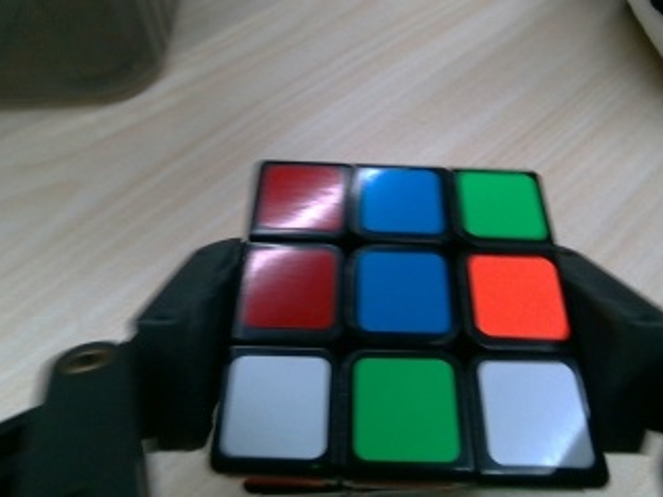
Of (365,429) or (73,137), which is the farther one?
(73,137)

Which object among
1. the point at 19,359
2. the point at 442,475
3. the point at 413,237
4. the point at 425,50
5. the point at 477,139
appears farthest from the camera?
the point at 425,50

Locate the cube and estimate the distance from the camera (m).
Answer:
(405,319), 0.075 m

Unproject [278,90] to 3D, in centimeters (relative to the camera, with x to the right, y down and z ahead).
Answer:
(-2.1, -6.4, 18.2)

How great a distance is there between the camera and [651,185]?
0.510ft

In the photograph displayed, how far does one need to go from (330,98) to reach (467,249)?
4.60 inches

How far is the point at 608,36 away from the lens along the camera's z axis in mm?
197

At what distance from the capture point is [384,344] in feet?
0.240

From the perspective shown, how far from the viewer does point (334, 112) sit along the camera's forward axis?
17.5cm

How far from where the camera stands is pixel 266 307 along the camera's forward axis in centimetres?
7.7

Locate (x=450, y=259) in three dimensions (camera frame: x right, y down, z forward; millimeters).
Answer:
(22, 2, 81)

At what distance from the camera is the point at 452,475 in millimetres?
63

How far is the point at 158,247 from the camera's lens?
0.480 feet

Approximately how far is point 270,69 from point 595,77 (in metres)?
0.136

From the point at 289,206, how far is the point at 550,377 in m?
0.054

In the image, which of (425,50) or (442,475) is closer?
(442,475)

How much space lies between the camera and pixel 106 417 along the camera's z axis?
0.056 m

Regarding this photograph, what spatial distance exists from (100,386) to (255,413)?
2.2 centimetres
